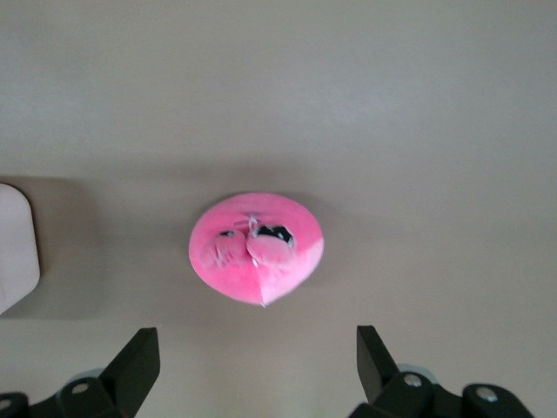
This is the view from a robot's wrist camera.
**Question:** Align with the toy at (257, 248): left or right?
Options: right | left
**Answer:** left

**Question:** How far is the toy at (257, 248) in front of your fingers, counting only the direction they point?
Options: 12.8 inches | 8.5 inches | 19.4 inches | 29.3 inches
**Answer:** 8.5 inches

